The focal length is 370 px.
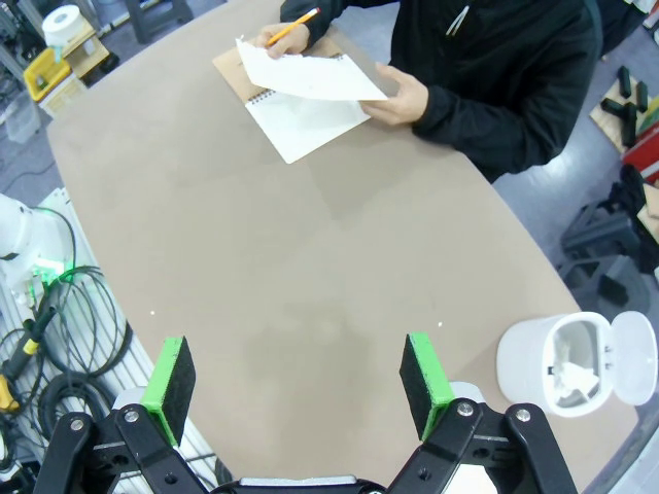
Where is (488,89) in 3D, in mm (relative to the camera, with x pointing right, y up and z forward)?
(278, 292, 572)

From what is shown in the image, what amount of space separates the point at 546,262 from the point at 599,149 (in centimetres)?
166.5

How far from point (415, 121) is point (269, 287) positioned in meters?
0.340

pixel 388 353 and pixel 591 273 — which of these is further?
pixel 591 273

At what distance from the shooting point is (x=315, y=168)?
1.870ft

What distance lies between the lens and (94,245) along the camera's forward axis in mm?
536

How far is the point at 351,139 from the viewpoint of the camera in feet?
1.912

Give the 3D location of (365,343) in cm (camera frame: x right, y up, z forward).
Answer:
(4.9, -12.3, 51.5)

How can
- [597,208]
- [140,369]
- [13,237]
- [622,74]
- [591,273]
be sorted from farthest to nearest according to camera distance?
[622,74] → [597,208] → [591,273] → [140,369] → [13,237]

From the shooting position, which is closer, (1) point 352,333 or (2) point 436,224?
(1) point 352,333

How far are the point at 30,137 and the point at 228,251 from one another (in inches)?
77.97

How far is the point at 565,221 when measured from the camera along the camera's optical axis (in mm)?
1524

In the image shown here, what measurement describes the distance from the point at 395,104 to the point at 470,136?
5.13 inches

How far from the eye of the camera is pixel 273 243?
543 millimetres

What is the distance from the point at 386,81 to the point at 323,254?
33.3cm

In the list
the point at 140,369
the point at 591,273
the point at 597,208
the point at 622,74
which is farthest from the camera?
the point at 622,74

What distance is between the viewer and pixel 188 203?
554 mm

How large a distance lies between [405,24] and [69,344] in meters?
0.934

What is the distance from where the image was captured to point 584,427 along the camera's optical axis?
0.488 metres

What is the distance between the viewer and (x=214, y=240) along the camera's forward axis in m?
0.543

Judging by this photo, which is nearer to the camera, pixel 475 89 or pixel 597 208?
pixel 475 89

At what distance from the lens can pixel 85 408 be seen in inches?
23.55

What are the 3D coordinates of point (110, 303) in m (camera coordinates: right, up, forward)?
(-0.435, -0.094, 0.651)
